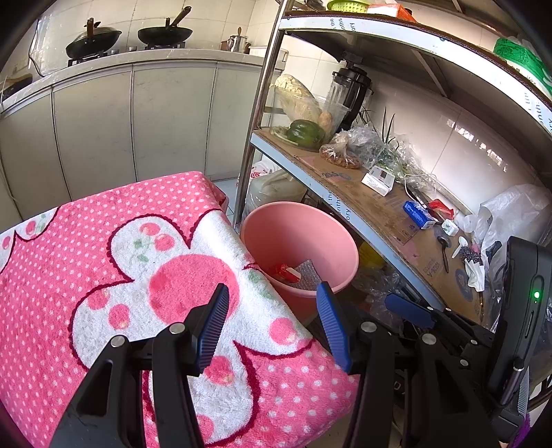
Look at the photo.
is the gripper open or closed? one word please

open

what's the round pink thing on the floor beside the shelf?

a plastic tub

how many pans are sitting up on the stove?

two pans

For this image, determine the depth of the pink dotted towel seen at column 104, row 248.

22.9 centimeters

